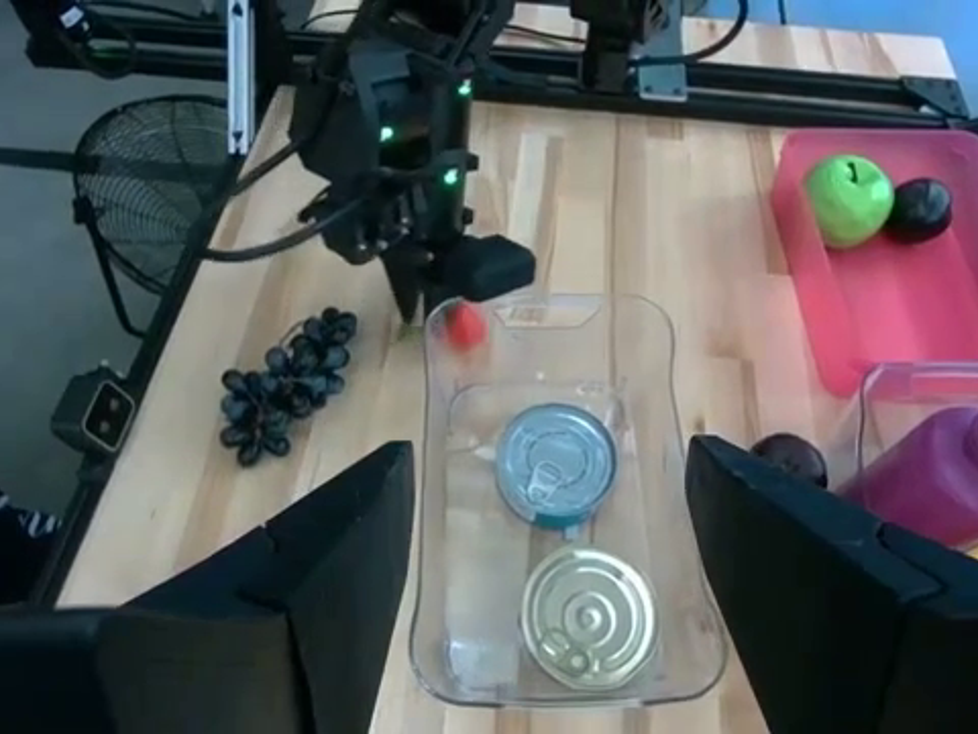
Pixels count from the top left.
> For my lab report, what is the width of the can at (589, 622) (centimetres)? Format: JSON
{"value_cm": 8.2}
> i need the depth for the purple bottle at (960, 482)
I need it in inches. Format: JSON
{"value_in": 14.1}
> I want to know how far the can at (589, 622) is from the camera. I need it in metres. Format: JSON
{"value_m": 0.409}
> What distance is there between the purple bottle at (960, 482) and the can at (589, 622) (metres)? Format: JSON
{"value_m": 0.224}
